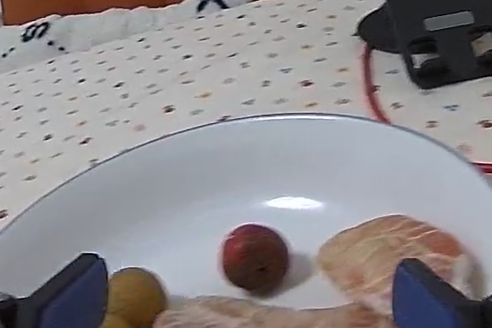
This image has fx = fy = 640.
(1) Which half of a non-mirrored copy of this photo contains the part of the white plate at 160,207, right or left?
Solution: left
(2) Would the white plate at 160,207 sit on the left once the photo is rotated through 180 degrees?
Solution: no
